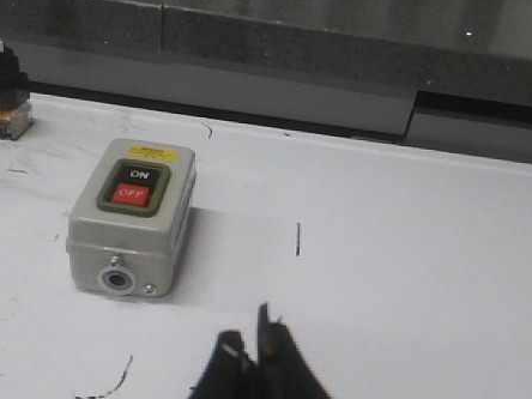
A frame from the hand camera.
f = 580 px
Input: Operator check: the grey switch box at 131,218 left or right of TCP?
Output: Left
Input: Along the approach direction, how far must the gripper still advance to reach the grey switch box at 131,218?
Output: 190 mm
